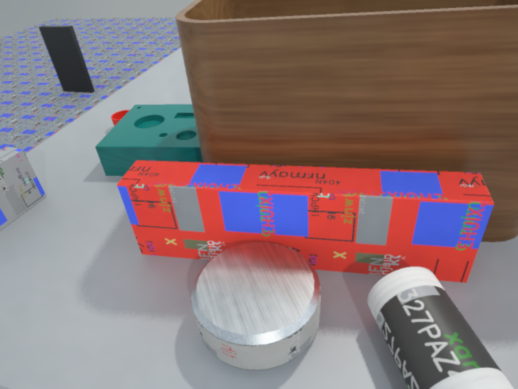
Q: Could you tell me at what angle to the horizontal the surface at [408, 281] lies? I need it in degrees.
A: 10°
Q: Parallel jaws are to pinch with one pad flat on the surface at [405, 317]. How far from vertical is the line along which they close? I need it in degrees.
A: 40°
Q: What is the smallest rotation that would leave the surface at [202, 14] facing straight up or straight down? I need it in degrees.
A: 90°
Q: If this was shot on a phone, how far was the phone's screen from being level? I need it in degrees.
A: 54°
